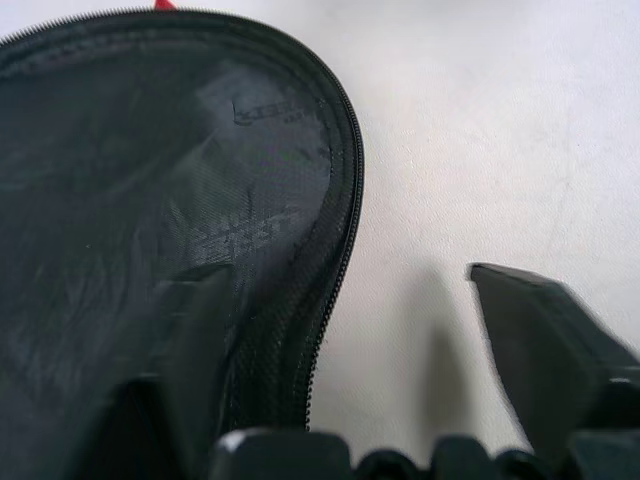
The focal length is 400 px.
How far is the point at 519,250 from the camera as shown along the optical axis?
0.423 feet

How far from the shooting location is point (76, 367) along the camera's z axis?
0.108 m

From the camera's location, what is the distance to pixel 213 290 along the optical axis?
81 mm

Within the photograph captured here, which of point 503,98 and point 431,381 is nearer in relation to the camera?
point 431,381

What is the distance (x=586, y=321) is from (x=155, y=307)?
75mm

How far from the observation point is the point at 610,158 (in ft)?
0.451

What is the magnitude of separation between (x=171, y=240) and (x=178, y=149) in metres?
0.038

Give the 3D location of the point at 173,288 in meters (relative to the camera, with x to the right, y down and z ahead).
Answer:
(-0.028, 0.009, 0.074)

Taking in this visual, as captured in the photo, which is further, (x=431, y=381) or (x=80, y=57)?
(x=80, y=57)

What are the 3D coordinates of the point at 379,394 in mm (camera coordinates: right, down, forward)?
(17, 43, 111)

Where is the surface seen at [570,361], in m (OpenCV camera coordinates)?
(0.042, 0.020, 0.065)

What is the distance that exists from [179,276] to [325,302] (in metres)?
0.041

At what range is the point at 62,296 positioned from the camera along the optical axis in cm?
12.1

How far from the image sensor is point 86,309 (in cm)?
11.8

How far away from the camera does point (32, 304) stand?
119mm

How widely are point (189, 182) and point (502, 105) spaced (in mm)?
124

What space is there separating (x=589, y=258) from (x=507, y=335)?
62 millimetres

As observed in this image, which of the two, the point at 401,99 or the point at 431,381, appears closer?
the point at 431,381

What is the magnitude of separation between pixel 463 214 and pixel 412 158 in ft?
0.096

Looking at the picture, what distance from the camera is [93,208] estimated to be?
137 millimetres

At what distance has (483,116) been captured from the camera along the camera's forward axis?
0.503 ft
